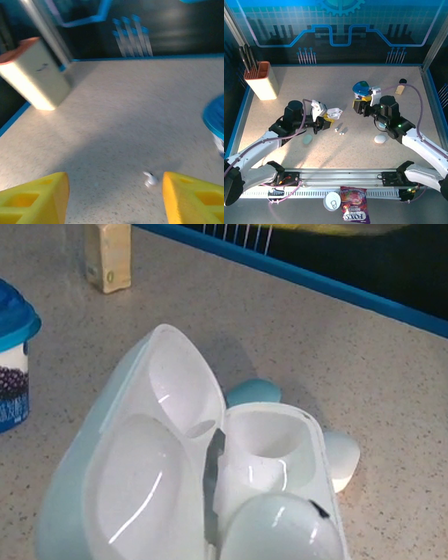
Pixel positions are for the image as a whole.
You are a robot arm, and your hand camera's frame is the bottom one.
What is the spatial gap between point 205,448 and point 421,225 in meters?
0.663

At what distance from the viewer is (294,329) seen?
0.571 m

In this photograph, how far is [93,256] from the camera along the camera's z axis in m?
0.547

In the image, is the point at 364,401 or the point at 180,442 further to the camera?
the point at 364,401

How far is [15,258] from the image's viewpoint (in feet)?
1.973

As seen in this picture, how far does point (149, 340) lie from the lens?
0.256 feet

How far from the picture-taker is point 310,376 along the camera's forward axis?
50.2cm

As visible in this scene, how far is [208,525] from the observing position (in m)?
0.064

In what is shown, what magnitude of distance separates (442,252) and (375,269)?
9.7 cm

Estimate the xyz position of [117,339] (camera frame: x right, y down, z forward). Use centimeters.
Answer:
(-11.3, -5.6, 50.2)

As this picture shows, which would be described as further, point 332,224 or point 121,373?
point 332,224

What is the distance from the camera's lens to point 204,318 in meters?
0.561

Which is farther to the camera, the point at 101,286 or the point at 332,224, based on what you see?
the point at 101,286

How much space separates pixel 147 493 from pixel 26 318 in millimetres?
314

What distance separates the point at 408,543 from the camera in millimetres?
348

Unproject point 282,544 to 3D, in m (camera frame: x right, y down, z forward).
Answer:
(0.008, 0.020, 0.058)

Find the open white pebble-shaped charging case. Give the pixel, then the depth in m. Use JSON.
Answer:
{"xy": [239, 533], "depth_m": 0.060}

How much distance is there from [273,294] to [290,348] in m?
0.128
